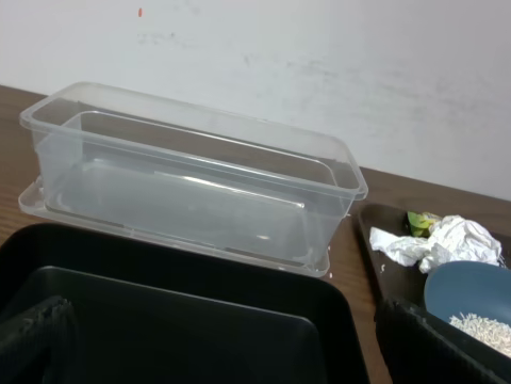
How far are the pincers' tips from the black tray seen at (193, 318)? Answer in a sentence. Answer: The straight-line distance between the gripper tips and the black tray seen at (193, 318) is 19.9 cm.
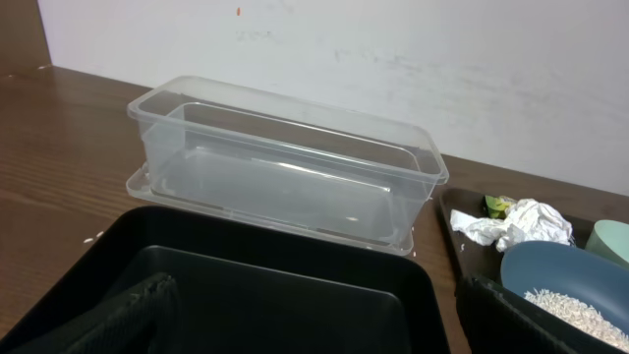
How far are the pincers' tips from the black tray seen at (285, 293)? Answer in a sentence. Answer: The straight-line distance between the gripper tips and the black tray seen at (285, 293) is 19.9 cm.
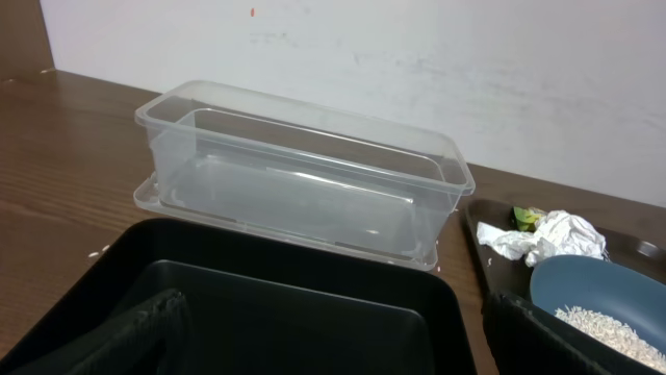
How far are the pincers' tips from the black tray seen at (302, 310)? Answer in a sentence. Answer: The straight-line distance between the gripper tips and the black tray seen at (302, 310) is 19.9 cm.
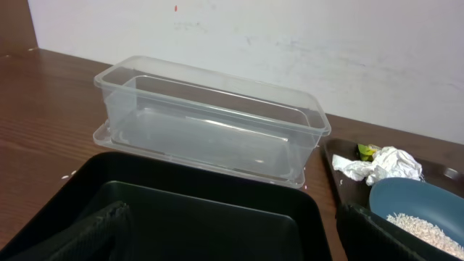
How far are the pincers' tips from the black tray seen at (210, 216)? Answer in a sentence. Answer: The straight-line distance between the gripper tips and the black tray seen at (210, 216) is 19.9 cm.
